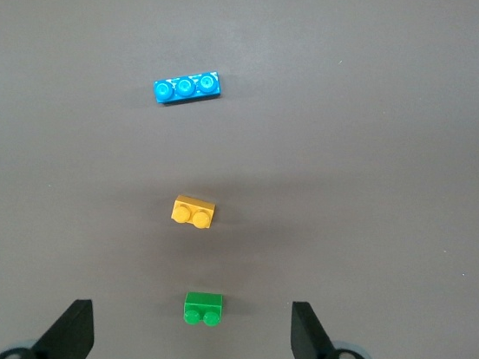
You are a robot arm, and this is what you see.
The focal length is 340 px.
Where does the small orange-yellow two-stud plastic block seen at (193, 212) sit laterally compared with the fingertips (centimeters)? 2.3 centimeters left
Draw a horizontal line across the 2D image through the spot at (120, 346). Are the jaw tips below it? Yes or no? No
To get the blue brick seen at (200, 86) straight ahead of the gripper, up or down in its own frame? Up
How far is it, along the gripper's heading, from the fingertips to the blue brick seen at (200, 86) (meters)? 0.327 meters
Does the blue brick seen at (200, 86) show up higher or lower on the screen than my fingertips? Higher
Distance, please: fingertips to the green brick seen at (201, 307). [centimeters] 42.1 centimeters
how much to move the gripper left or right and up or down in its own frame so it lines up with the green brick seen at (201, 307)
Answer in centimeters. 1.3 centimeters left, 18.2 centimeters down
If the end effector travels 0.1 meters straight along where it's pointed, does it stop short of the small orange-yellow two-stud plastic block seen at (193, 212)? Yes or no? Yes
